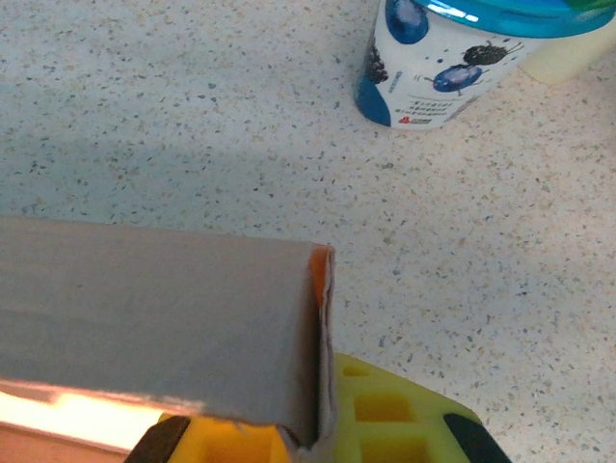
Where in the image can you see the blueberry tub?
column 454, row 58
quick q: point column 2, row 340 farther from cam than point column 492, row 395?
No
